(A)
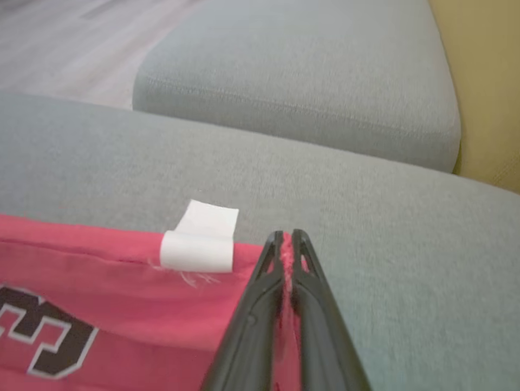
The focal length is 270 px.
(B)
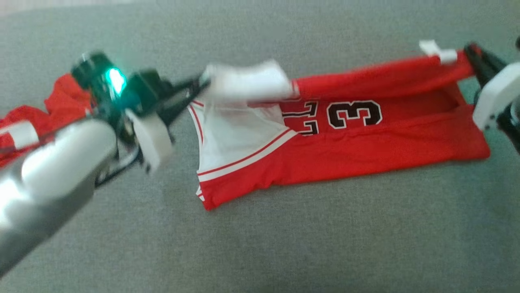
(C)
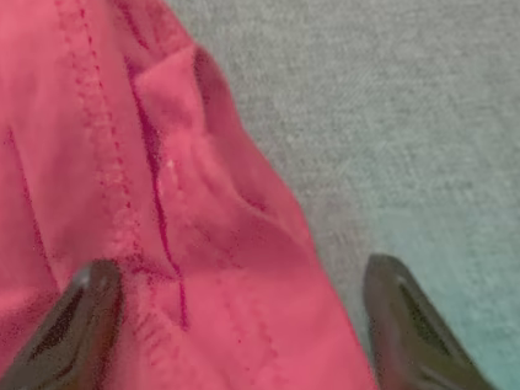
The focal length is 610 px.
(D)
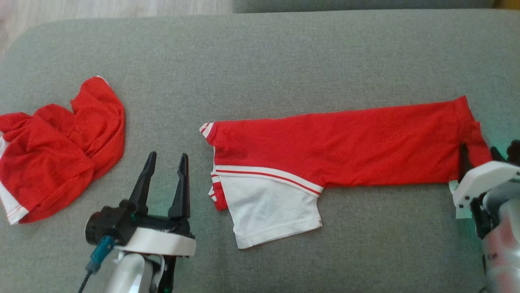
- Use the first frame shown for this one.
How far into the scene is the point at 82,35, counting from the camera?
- I'd estimate 52.3 in.
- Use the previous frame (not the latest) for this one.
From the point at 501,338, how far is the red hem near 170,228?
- Straight line: 2.3 in.
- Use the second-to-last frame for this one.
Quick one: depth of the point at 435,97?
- 5.2 in.
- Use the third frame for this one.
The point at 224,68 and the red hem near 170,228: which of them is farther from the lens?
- The point at 224,68 is the more distant one.
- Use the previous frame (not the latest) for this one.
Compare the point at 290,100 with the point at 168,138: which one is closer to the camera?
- The point at 168,138 sits closer.
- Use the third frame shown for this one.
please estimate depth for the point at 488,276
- I'd say 4.3 in.
